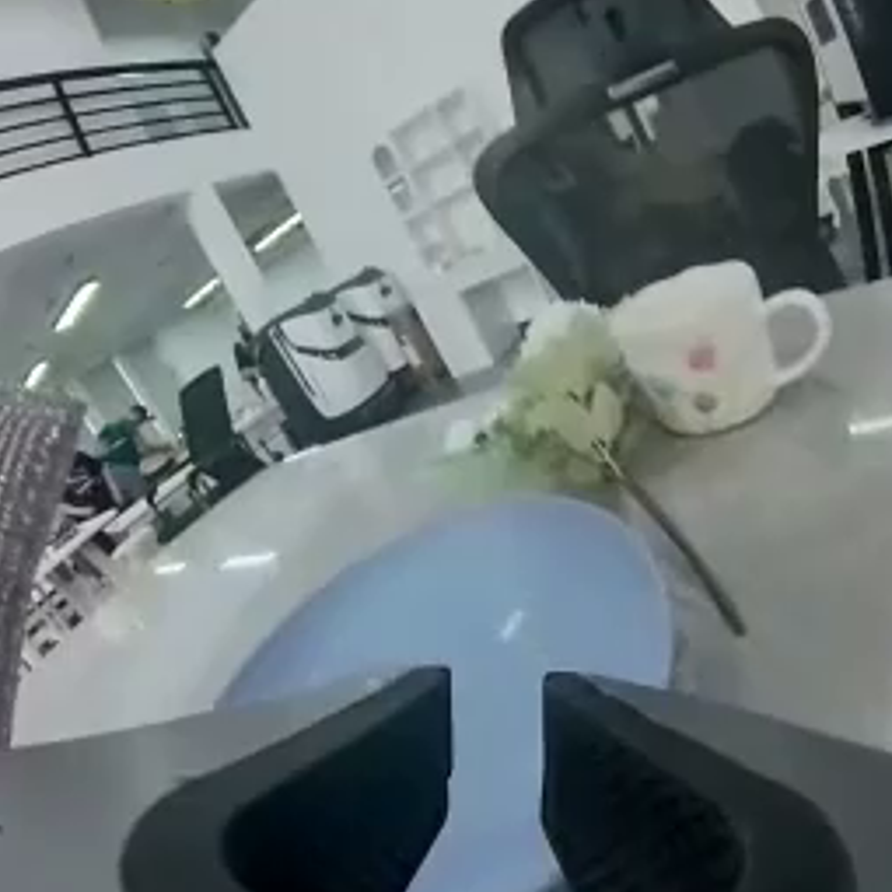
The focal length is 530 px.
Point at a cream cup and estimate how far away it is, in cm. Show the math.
Pixel: (722, 344)
Edge pixels: (639, 384), (817, 295)
Size in pixels = √((817 - 639)² + (384 - 295)²) = 199 px
Real size ≈ 12.1 cm
Depth = focal length × real size / size in pixels = 530 × 12.1 / 199 = 32.2 cm
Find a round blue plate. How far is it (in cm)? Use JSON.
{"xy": [421, 606], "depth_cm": 29.7}
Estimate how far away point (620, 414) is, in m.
0.317
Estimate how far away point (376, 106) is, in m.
3.476
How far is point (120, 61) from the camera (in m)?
3.168
